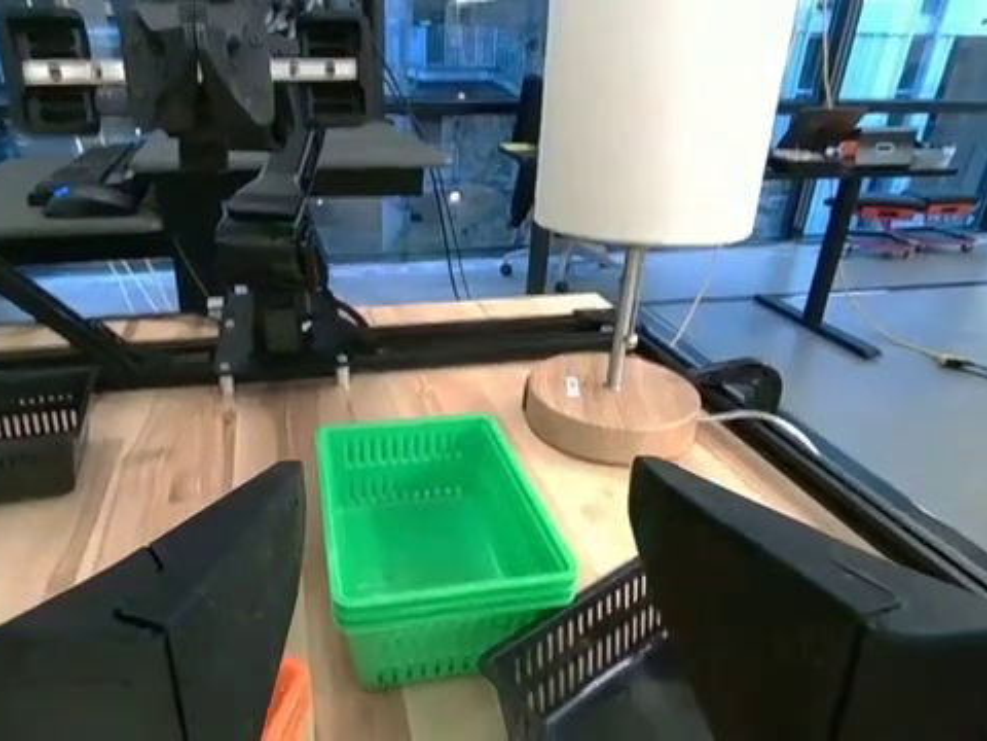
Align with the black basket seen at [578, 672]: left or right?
right
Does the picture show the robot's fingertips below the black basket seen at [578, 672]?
no
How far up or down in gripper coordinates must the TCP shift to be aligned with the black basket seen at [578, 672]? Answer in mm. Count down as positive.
192
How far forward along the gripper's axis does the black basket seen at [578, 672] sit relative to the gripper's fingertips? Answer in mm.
153
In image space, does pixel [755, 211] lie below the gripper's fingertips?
no
